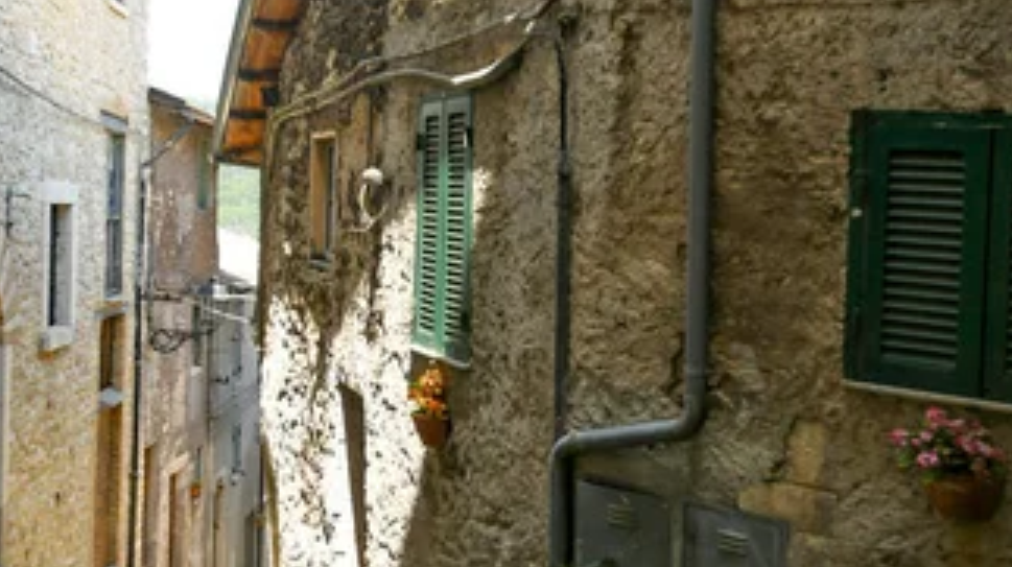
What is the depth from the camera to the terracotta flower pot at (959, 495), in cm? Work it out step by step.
Edges: (926, 495), (1005, 489)
Actual span across the view ~ 23.5 cm
Span in the image = sqrt((1005 - 926)**2 + (495 - 489)**2) = 79 px
Focal length ~ 1450 px
Distance = focal length * actual span / span in the image = 1450 * 23.5 / 79 = 431.3 cm
